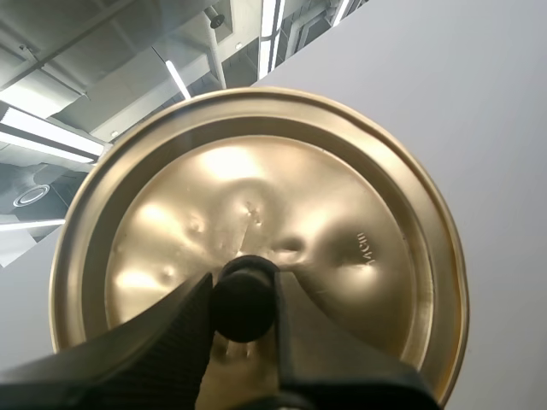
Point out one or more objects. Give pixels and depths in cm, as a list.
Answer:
- round gold metal lid (342, 221): 14.0 cm

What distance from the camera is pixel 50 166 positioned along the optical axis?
2060mm

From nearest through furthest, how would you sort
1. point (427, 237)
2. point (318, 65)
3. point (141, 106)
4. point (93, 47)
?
point (427, 237)
point (318, 65)
point (93, 47)
point (141, 106)

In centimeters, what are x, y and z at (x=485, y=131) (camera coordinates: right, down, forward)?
(26.8, -9.2, 42.7)

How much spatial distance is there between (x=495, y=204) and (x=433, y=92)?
0.544ft

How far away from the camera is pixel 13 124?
1.464 meters

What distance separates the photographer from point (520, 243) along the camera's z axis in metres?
0.431

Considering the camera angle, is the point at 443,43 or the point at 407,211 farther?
the point at 443,43

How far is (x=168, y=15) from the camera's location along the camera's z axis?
1964mm

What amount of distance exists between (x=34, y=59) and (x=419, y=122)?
201.9 cm

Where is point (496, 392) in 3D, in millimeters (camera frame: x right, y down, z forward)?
(285, 250, 433)

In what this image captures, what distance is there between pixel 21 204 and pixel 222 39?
173.0 cm

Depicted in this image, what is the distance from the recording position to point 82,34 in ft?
5.688

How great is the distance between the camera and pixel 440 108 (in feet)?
1.384

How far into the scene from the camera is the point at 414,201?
0.132 metres

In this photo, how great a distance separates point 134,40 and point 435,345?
90.63 inches

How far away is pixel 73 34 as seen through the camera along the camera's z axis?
1.706 m

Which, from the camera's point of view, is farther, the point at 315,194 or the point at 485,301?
the point at 485,301
